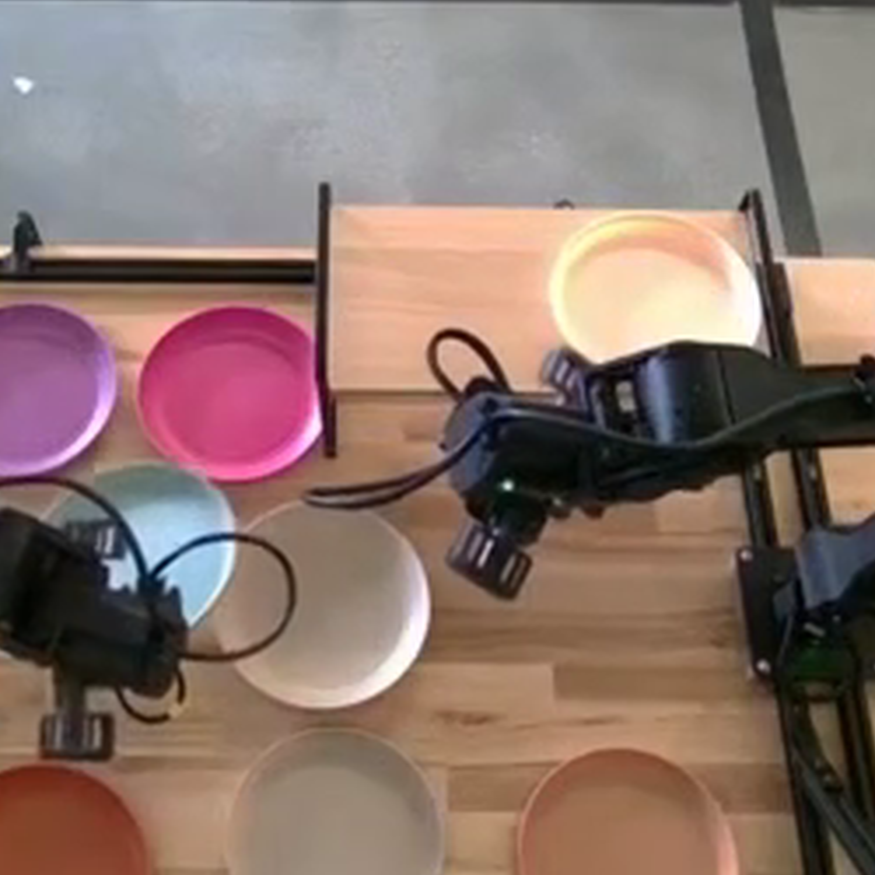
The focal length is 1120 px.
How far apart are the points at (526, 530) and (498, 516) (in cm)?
2.2
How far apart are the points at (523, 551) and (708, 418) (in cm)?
19.3
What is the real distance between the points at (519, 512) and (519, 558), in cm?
3.2
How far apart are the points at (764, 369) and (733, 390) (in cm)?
2.6
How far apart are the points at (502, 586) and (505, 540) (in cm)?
3.1
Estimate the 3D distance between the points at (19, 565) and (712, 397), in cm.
41.4
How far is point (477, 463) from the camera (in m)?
0.660
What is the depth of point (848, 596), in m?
0.885
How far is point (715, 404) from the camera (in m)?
0.612
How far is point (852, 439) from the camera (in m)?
0.635
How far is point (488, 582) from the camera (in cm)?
75.8
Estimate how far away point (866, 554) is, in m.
0.863
